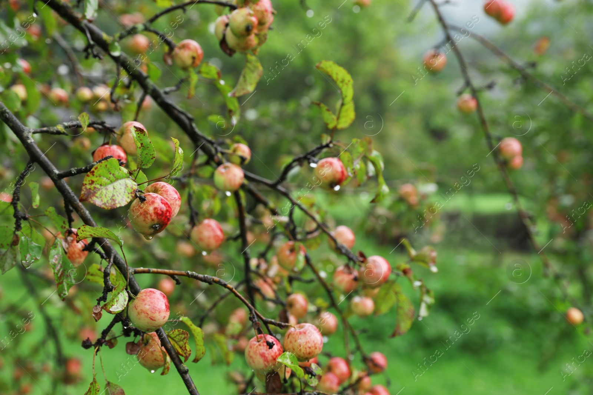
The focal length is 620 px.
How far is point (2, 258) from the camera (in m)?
0.79
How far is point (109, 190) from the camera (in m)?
0.62
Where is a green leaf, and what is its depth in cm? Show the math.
Position in the image: (59, 269)
Edge pixels: (56, 238), (65, 298)
Size in pixels = sqrt((65 - 56)^2 + (298 - 238)^2) = 61 px
Real size: about 6.8 cm
Depth = focal length * real size / size in pixels = 620 * 6.8 / 61 = 69.1 cm
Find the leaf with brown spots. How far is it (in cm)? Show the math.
Position in the image: (108, 185)
Edge pixels: (82, 187), (137, 184)
Size in pixels = sqrt((137 - 82)^2 + (187 - 184)^2) = 55 px
Real size: about 5.4 cm
Depth = focal length * real size / size in pixels = 620 * 5.4 / 55 = 60.9 cm
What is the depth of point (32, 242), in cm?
76.2
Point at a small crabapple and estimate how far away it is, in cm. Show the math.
Position in the image: (149, 214)
Edge pixels: (139, 233), (161, 196)
Size in pixels = sqrt((161 - 139)^2 + (233 - 196)^2) = 43 px
Real size: about 4.5 cm
Depth = focal length * real size / size in pixels = 620 * 4.5 / 43 = 64.9 cm
